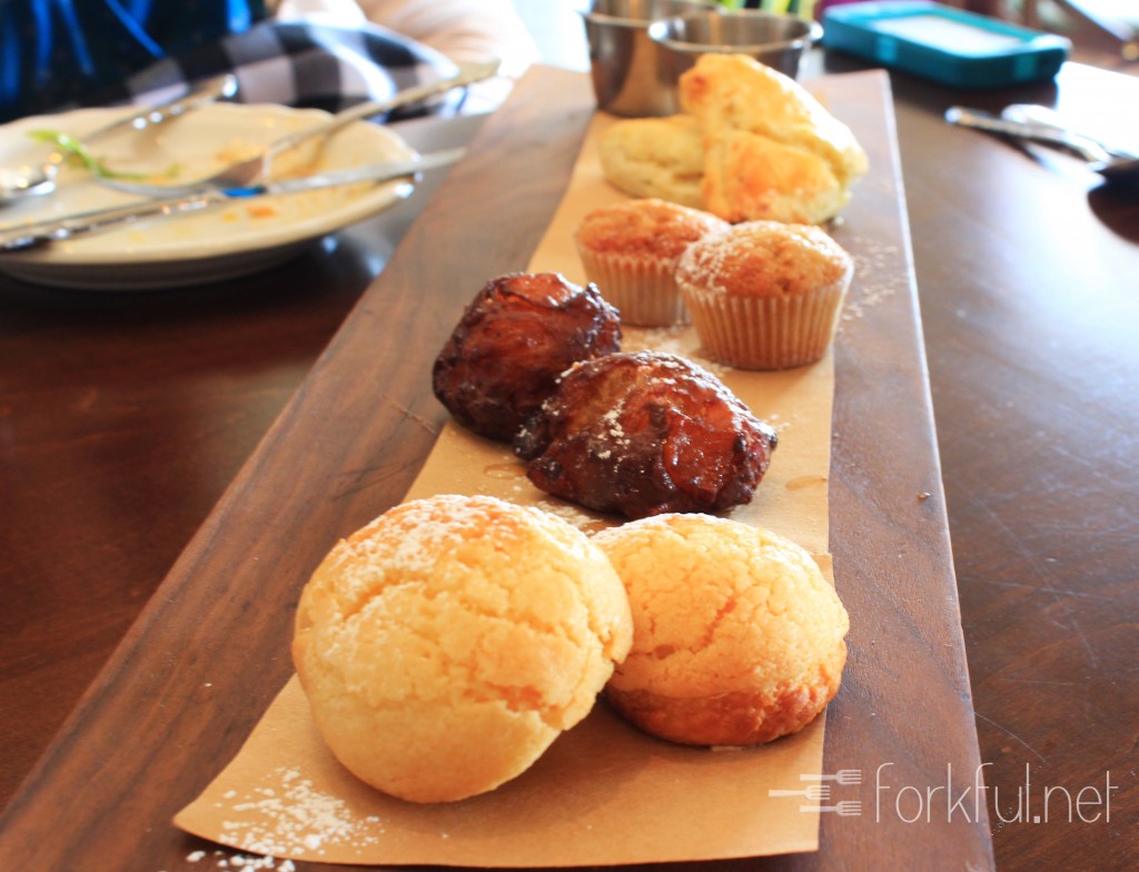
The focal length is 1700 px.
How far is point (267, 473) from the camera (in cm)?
47.6
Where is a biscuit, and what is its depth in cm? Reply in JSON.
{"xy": [457, 643], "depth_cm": 35.5}
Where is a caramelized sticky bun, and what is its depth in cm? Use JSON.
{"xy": [646, 438], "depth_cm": 45.3}
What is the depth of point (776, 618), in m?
0.377
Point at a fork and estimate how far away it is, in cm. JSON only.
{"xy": [304, 136], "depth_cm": 73.8}
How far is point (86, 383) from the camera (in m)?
0.574
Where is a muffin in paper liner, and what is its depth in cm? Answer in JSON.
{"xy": [765, 294], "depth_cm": 53.2}
